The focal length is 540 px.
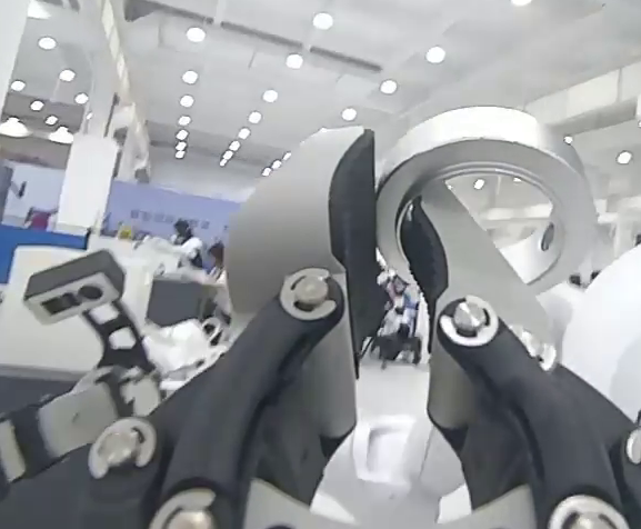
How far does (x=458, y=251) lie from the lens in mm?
108

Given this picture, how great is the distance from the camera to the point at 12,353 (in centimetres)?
117.6

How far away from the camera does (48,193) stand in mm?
7671

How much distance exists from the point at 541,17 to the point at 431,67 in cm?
192.8

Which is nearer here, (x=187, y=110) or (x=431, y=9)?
(x=431, y=9)

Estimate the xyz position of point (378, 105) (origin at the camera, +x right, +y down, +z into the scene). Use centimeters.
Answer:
(94.8, -264.1, 857.5)

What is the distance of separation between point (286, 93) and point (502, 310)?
884.1 cm

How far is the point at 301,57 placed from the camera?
8.208 metres

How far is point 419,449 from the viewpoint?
619 millimetres

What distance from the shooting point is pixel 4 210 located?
7068 millimetres

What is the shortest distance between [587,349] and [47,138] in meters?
8.989

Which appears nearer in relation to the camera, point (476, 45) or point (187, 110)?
point (476, 45)

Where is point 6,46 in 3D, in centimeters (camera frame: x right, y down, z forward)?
(-323.7, -222.5, 547.0)

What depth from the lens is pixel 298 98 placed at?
27.943 ft

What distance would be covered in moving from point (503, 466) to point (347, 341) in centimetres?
3.1

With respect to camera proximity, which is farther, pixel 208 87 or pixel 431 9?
pixel 208 87

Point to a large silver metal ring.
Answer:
[521,150]

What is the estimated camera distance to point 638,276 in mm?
321
